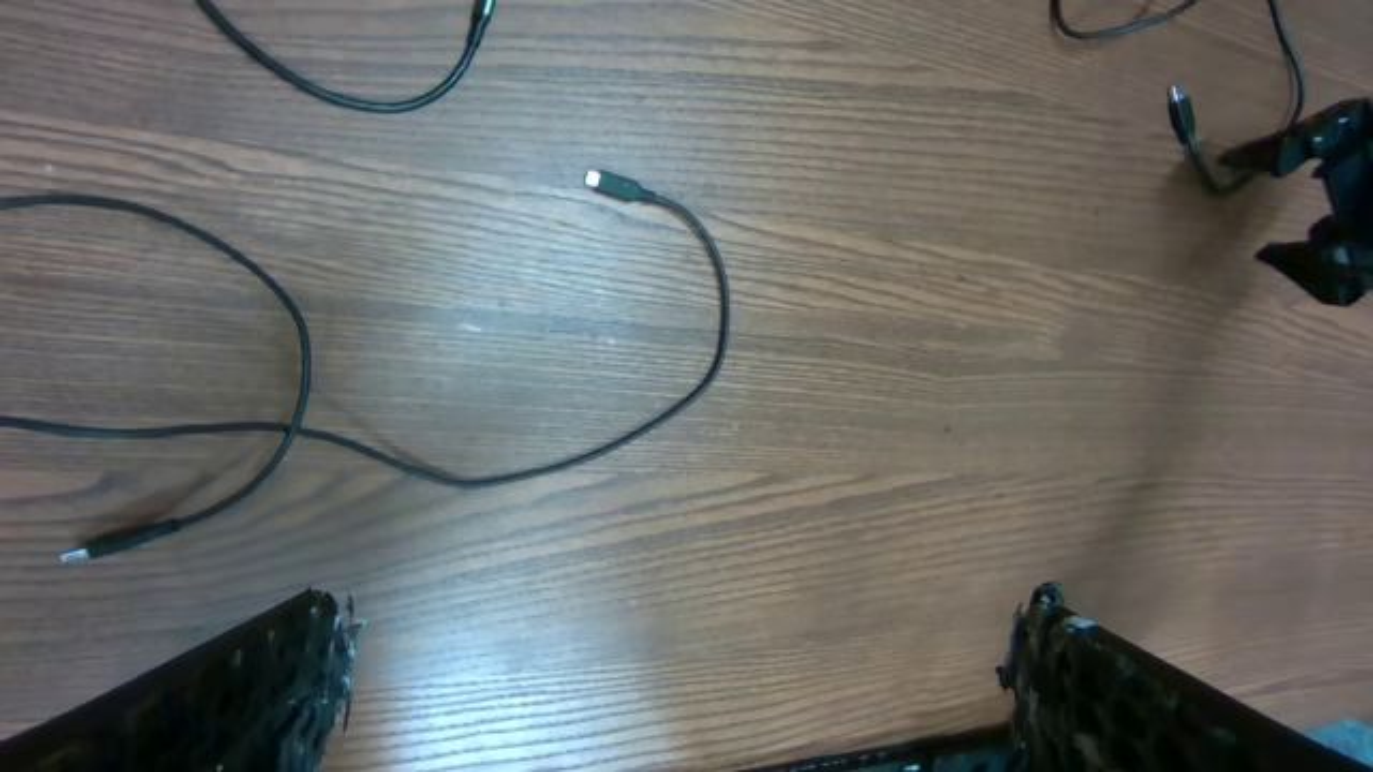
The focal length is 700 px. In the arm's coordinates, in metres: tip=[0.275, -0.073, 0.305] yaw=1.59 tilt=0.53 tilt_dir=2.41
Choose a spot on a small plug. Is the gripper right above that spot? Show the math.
Small plug: at (608, 183)
Going straight down, the gripper lands at: (474, 405)
Gap right in the picture ≈ 0.074 m
Gap up in the picture ≈ 0.128 m
Picture right, in the arm's axes = (cos(yaw), sin(yaw)) = (cos(1.59), sin(1.59)) = (-0.019, 1.000)
Picture up, in the arm's axes = (-sin(yaw), cos(yaw)) = (-1.000, -0.019)
Move = gap right × picture right + gap up × picture up = 0.074 × (-0.019, 1.000) + 0.128 × (-1.000, -0.019) = (-0.129, 0.072) m
Target = tip + move = (0.275, -0.073) + (-0.129, 0.072) = (0.146, -0.001) m
Length of the move = √((-0.129)² + 0.072²) = 0.148 m
Lined up (within 0.02 m)? 0.148 ≥ 0.02, so no
